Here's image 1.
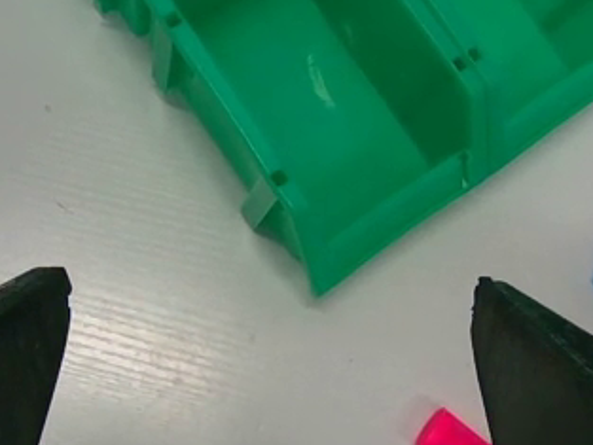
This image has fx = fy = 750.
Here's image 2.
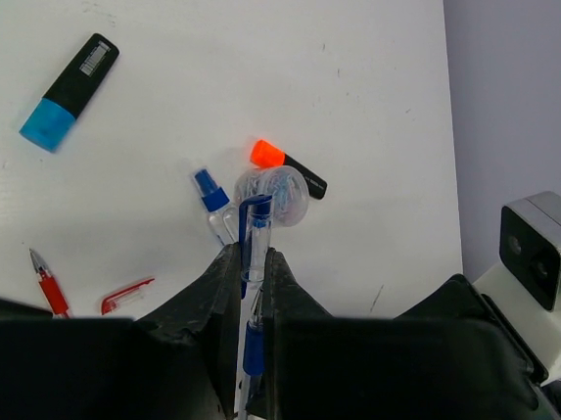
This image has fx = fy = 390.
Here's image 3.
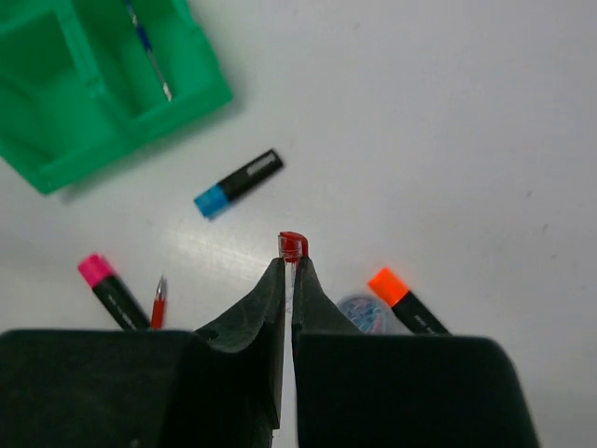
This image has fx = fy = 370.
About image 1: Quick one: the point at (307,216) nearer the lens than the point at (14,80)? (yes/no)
Yes.
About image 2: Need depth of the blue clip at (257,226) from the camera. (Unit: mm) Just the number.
144
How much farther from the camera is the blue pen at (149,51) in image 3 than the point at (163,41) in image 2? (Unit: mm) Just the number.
75
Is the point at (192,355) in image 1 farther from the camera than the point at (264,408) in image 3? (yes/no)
Yes.
